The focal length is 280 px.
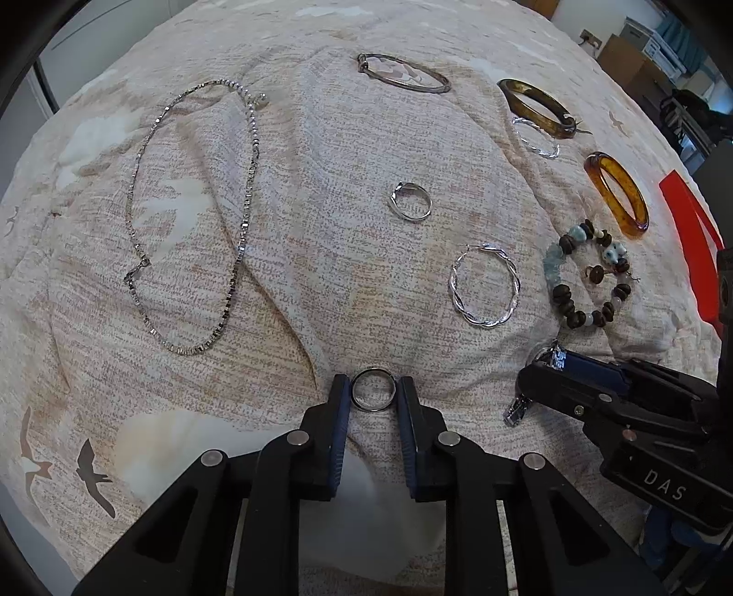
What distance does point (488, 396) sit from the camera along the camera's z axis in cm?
11.1

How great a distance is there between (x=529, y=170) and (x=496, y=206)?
1.71 inches

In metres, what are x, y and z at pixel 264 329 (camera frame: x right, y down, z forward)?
(-0.038, 0.006, 0.094)

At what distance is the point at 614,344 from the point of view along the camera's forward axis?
0.409 ft

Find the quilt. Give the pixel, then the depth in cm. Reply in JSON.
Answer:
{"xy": [321, 138], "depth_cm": 11.5}

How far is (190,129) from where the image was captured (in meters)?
0.11

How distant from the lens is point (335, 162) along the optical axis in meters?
0.11

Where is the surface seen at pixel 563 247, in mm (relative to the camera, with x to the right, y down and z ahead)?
(102, -35, 123)

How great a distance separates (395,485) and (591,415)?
8.3 centimetres

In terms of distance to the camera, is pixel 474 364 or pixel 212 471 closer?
pixel 212 471

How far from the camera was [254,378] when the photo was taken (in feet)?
0.30

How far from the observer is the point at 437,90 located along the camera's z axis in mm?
139

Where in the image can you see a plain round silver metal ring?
[372, 391]

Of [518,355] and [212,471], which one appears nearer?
[212,471]

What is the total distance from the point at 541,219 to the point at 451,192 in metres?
0.05

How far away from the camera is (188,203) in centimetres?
9.9

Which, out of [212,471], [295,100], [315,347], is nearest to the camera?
[212,471]

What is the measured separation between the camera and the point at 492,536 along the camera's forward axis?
4.2cm

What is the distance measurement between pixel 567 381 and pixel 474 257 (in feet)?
0.23

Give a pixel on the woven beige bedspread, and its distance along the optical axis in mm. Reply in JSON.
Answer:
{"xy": [321, 239], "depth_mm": 104}
